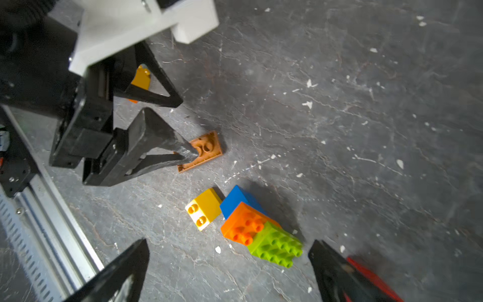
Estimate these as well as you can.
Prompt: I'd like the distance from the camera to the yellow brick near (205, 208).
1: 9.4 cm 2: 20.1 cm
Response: 2

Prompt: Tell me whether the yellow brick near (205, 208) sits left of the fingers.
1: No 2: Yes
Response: 2

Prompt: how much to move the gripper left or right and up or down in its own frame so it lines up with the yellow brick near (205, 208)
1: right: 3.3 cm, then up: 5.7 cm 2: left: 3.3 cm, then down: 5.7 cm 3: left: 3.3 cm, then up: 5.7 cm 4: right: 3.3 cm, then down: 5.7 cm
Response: 2

